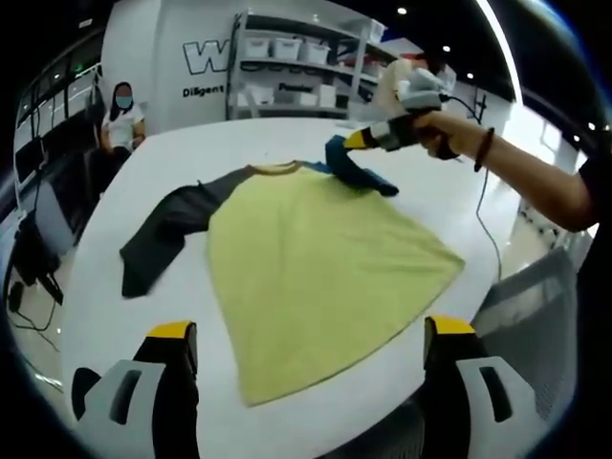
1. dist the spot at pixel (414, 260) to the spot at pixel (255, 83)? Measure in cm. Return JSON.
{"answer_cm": 275.4}
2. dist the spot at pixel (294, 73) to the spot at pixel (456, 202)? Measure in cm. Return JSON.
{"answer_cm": 276.4}
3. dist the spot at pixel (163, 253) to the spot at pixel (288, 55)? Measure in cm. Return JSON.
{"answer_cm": 226.6}
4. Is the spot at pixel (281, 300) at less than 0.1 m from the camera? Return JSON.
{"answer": false}
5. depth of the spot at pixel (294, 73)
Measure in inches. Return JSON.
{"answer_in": 86.2}
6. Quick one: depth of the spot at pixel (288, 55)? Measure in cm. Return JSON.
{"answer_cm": 153.8}
